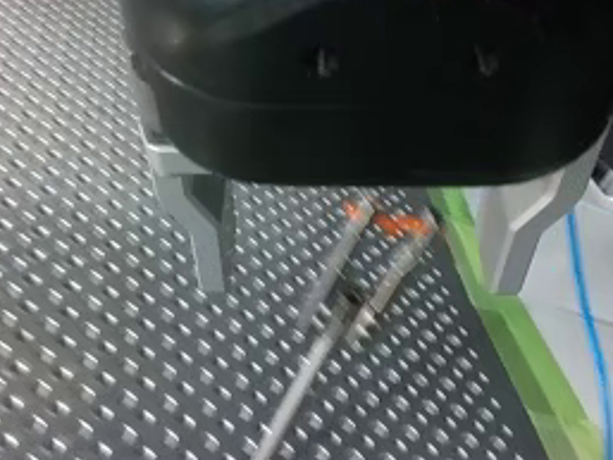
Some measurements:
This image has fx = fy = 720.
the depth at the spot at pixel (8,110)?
Roughly 49.6 cm
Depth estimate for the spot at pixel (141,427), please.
Roughly 34.3 cm
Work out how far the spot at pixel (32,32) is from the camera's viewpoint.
Roughly 59.2 cm
